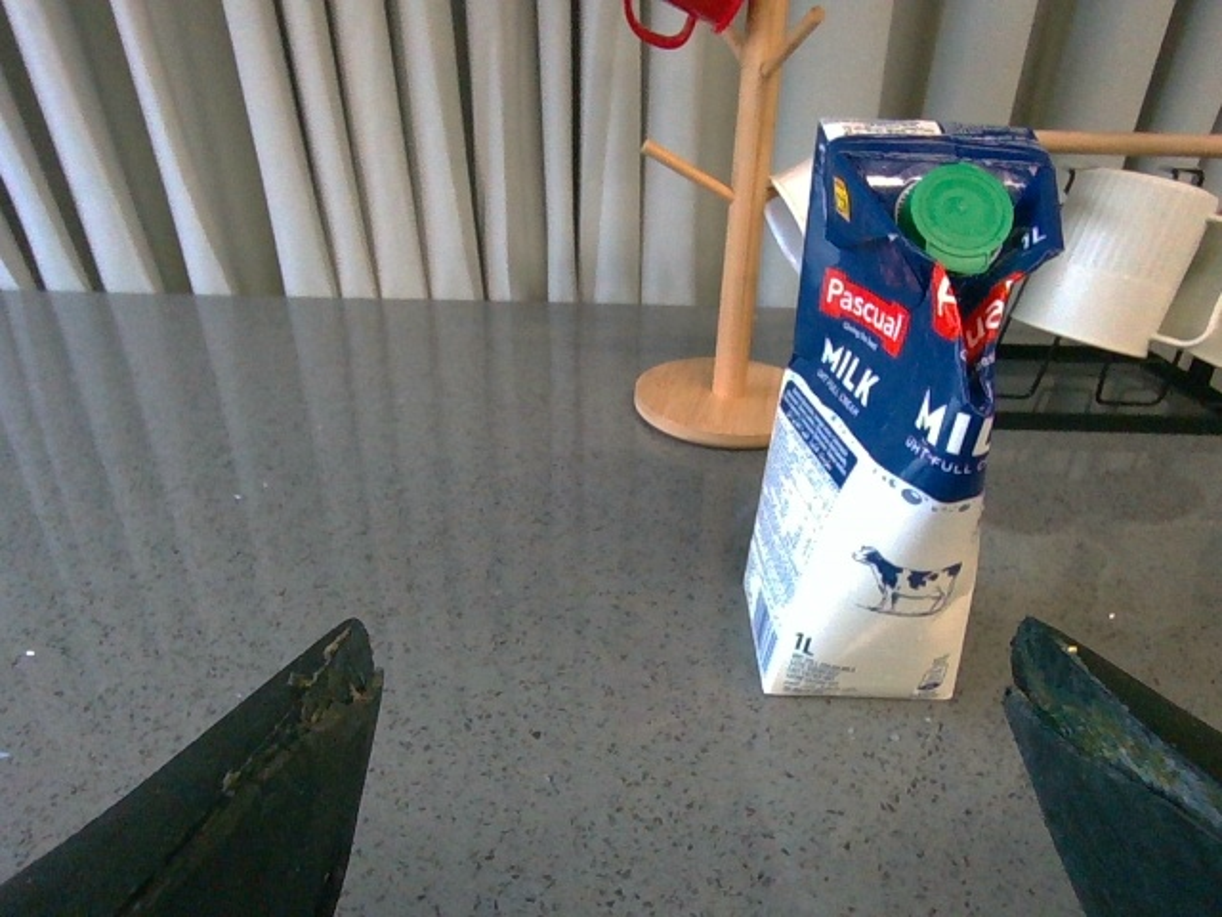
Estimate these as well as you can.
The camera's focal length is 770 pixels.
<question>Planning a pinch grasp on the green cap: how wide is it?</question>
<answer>I'd put it at 3.0 centimetres.</answer>
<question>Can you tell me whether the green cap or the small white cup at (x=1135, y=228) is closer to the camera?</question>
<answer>Looks like the green cap.</answer>
